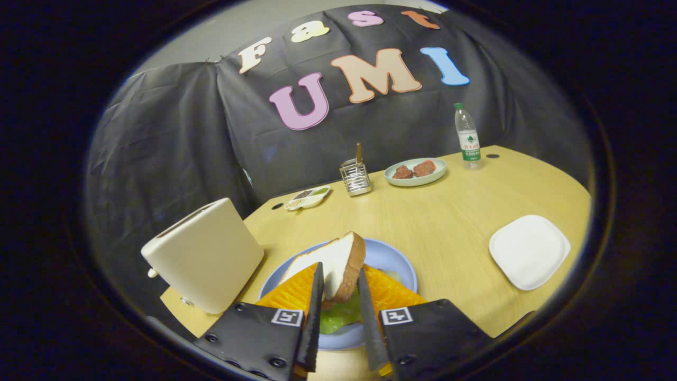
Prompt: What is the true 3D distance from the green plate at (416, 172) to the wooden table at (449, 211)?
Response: ~247mm

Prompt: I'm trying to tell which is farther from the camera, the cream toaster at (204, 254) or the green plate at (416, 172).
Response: the green plate

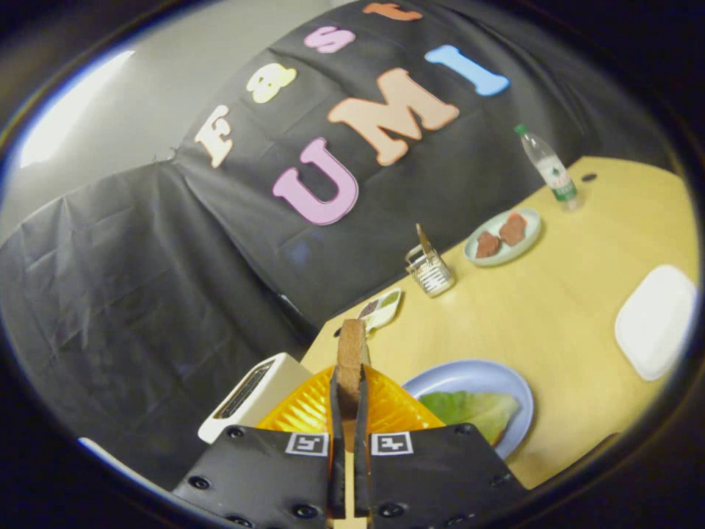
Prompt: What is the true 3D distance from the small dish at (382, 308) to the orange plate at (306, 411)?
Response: ~566mm

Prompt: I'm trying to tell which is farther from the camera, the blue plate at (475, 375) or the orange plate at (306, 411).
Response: the blue plate

